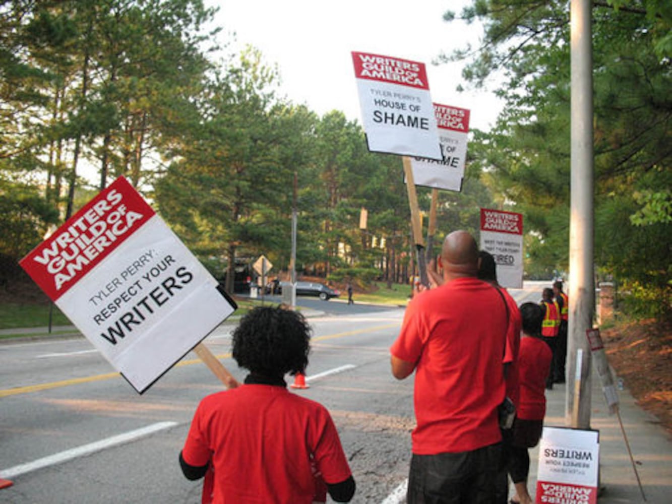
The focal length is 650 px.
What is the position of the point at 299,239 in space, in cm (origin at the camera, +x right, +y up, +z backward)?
(-252, 86, -4500)

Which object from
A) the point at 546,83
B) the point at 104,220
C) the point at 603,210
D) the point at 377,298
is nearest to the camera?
the point at 104,220

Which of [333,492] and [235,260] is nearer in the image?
[333,492]

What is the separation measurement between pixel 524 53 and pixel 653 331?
862 centimetres

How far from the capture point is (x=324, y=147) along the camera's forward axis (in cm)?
6094

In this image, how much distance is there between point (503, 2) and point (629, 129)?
2.70 meters

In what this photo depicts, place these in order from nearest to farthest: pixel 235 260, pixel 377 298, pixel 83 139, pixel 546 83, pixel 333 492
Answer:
pixel 333 492
pixel 546 83
pixel 83 139
pixel 235 260
pixel 377 298

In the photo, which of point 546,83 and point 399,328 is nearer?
point 546,83

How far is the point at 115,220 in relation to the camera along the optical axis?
10.5 ft

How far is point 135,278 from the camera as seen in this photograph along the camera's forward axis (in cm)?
316

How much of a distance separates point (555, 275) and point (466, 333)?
5862 centimetres

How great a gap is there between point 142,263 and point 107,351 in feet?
1.48

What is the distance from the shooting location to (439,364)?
3.02 meters

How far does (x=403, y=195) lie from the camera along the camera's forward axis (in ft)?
223

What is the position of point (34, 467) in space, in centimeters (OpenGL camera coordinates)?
(-270, -193, -580)

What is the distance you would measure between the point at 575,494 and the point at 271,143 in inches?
1535

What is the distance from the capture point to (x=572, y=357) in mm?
5375

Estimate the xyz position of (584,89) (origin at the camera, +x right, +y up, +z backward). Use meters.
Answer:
(2.10, 1.37, -5.47)

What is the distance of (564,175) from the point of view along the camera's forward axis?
8.39 meters

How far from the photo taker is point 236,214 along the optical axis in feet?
140

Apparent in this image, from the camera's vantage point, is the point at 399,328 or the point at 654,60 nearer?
the point at 654,60

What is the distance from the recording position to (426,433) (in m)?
3.06

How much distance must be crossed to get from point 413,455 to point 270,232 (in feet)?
128
